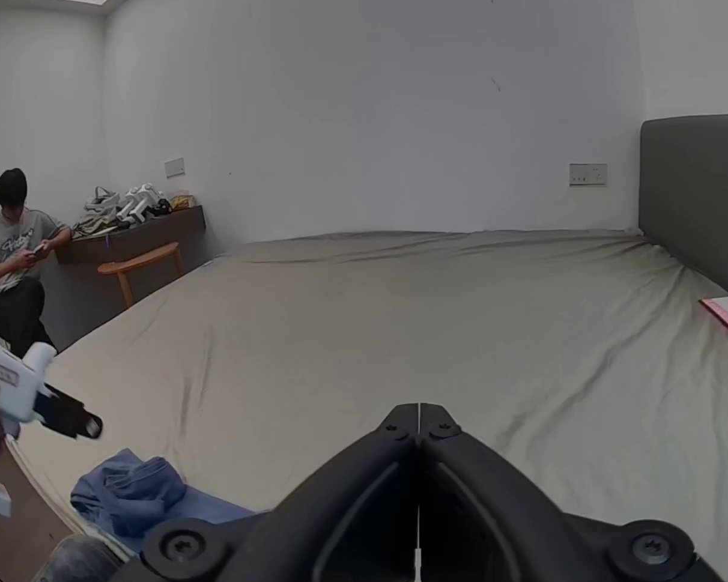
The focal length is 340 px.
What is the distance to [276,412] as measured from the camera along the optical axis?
55.7 cm

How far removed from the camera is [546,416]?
1.441 ft

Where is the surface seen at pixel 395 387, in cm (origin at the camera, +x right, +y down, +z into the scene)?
(5.1, 16.8, 57.6)

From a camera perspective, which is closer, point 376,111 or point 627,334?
point 627,334

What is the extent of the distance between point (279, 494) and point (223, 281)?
3.238ft

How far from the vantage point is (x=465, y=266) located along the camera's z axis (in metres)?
1.052

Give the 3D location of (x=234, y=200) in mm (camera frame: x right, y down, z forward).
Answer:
(-703, -467, 1713)

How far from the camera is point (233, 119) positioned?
5.011ft

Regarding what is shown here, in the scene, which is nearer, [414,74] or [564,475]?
[564,475]

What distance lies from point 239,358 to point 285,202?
107.0 cm

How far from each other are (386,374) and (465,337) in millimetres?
192

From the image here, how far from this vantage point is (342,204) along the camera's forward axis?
1.543m

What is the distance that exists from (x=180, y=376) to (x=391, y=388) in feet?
1.543

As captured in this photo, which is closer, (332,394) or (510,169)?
(332,394)

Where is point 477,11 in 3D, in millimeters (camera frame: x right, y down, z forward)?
(421, -1142, 1017)

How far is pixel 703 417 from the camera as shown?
315 millimetres

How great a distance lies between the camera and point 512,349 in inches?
24.09

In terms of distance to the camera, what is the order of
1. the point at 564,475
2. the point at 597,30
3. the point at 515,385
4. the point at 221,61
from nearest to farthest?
the point at 564,475 → the point at 515,385 → the point at 597,30 → the point at 221,61

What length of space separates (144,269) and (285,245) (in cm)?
70.5

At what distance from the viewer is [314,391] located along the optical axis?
59.8cm

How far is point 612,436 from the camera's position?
1.195 ft

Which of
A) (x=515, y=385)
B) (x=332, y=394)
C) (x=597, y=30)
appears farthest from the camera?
(x=597, y=30)

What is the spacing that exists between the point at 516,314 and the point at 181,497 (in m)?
0.738
